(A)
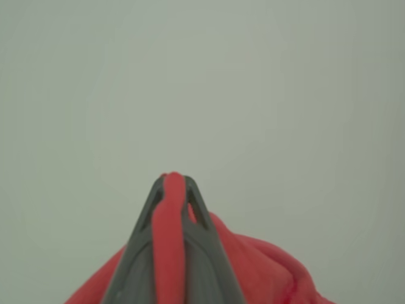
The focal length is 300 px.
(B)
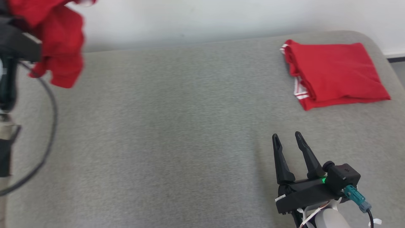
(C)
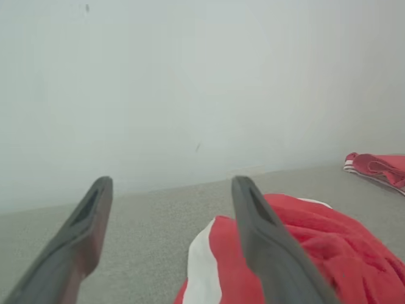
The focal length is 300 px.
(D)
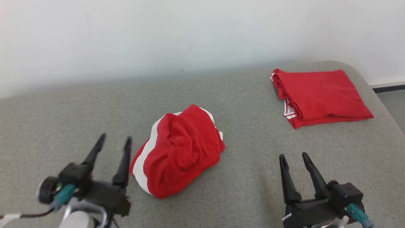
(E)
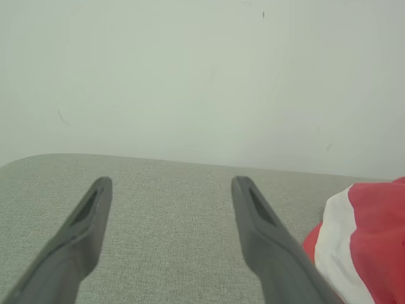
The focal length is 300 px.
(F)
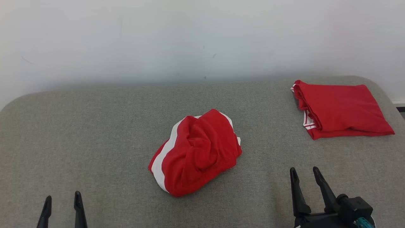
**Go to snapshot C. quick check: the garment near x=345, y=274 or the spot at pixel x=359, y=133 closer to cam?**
the garment near x=345, y=274

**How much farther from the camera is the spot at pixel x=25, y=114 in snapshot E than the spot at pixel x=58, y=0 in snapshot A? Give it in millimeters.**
229 mm

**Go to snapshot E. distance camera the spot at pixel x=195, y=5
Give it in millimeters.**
563 mm

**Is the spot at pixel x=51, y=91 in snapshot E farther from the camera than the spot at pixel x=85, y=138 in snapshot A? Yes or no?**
yes

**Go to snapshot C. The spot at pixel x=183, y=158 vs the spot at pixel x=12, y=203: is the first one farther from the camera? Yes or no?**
yes

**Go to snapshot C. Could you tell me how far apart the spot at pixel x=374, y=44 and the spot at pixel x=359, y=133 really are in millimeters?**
199 mm

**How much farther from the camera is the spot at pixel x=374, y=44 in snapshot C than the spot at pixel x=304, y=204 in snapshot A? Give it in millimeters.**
176 mm

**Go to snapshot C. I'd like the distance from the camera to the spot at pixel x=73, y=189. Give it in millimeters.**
515 mm

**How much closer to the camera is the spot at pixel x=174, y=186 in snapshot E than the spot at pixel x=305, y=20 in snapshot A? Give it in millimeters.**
100 mm

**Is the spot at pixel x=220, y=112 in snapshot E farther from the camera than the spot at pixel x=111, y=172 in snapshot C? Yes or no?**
yes

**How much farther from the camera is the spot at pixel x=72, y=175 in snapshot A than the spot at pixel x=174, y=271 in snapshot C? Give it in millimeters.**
112 mm

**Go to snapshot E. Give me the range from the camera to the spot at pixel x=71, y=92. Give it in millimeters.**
604 mm

